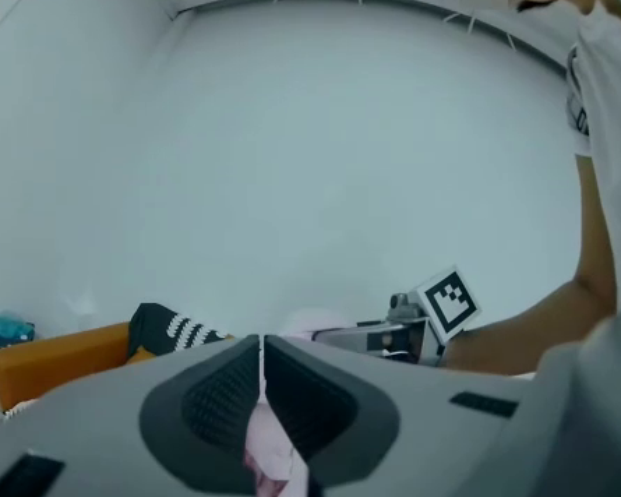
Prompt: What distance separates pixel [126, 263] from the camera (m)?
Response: Depth: 0.811 metres.

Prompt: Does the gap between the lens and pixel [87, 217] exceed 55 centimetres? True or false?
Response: True.

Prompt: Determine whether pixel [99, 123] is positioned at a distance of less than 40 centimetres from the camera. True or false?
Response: False.

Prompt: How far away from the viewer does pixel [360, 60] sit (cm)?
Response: I'd estimate 84.8 centimetres.

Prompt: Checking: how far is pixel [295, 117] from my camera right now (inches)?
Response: About 33.1 inches from the camera.

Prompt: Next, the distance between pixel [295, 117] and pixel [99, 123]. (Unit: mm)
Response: Roughly 1175 millimetres.

